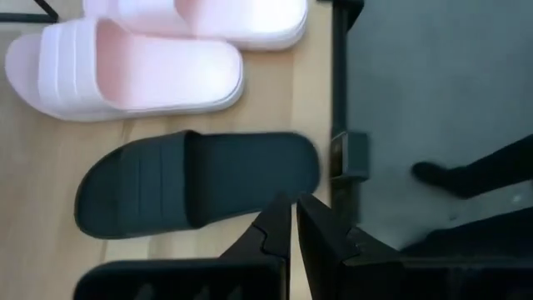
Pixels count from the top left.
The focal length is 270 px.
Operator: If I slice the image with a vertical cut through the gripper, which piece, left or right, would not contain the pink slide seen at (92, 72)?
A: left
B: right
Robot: B
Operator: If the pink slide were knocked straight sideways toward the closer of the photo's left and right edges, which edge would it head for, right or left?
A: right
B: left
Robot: B
